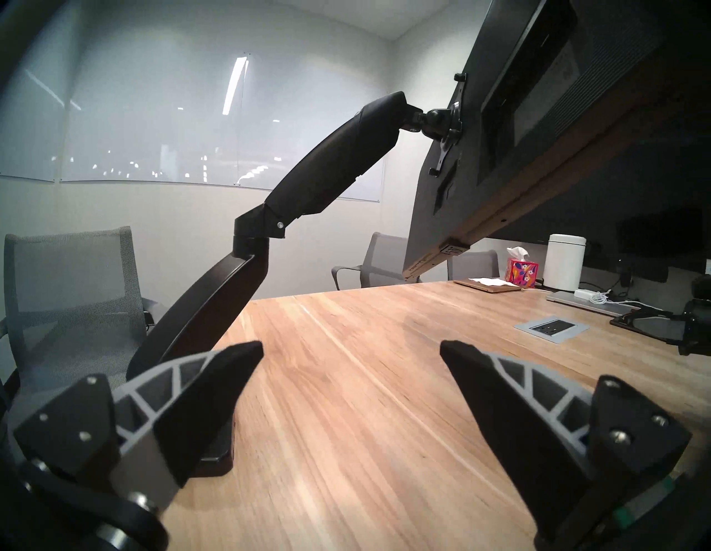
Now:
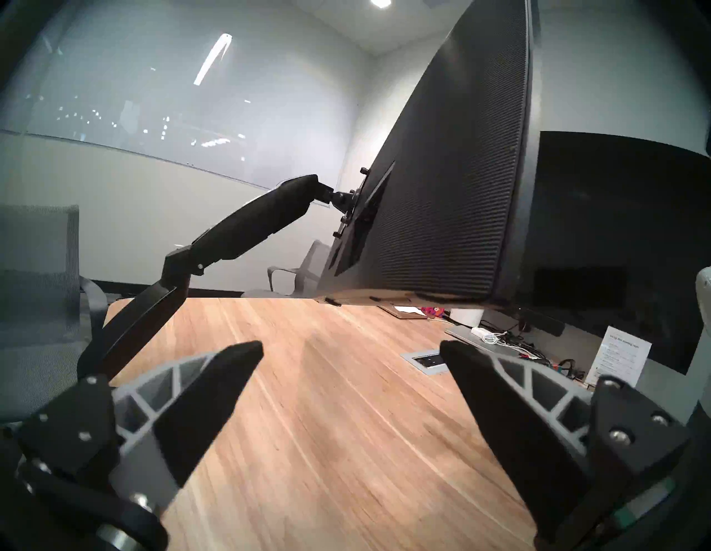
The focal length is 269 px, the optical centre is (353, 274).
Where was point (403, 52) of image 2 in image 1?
[421, 28]
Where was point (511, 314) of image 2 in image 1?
[611, 269]
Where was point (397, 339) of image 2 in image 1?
[502, 312]
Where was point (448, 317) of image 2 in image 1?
[542, 285]
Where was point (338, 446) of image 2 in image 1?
hidden
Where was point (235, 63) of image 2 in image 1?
[258, 81]
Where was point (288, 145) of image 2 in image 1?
hidden
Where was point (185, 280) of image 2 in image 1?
[265, 246]
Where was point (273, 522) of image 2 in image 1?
out of view
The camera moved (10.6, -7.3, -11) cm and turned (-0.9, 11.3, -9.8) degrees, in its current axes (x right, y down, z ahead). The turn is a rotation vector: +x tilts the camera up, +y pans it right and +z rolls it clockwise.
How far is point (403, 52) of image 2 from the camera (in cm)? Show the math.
Match in image 1: (421, 28)
Lens distortion: too large to triangulate
Depth ≈ 246.5 cm
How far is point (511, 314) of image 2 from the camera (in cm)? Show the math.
Match in image 1: (611, 269)
Lens distortion: too large to triangulate
Depth ≈ 139.6 cm
